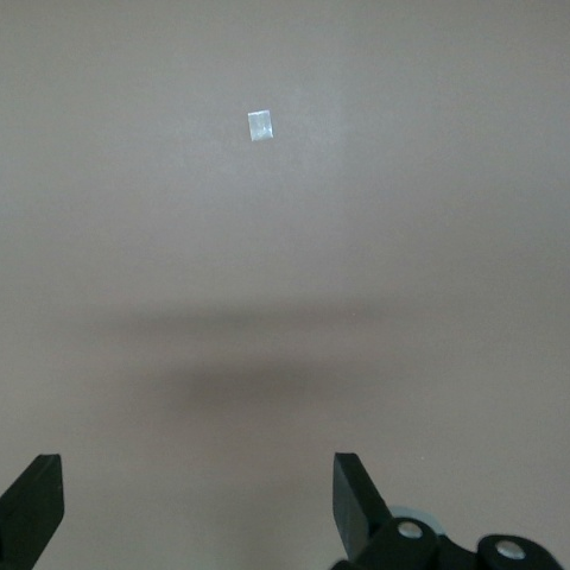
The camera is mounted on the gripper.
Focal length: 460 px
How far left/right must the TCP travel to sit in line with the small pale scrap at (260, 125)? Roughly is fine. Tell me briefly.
Approximately 46 mm right.

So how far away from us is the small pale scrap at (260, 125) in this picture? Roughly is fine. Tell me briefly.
Roughly 501 mm from the viewpoint.

